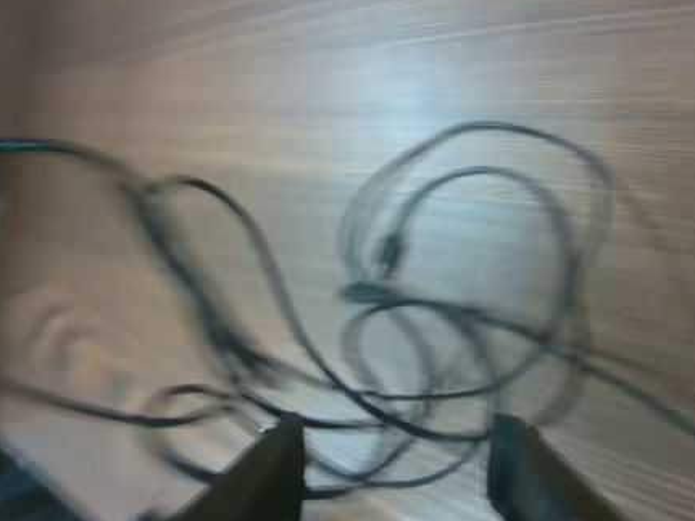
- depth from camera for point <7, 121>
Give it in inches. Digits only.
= 29.4
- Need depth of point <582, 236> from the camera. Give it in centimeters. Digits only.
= 28.2
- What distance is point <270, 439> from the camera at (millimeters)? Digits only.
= 80
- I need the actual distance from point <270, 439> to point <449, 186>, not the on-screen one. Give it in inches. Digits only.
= 11.0
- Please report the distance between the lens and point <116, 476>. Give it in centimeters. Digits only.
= 59.5
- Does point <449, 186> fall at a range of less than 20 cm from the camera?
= No.
